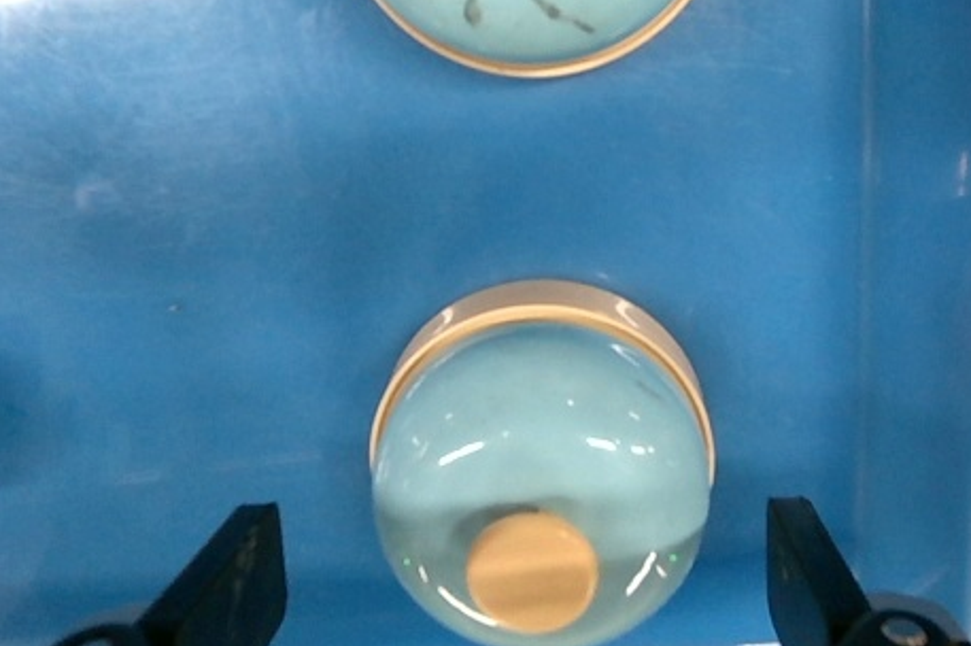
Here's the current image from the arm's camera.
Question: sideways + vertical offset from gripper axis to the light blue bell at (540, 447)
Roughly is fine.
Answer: Shift it 0 centimeters right and 3 centimeters up.

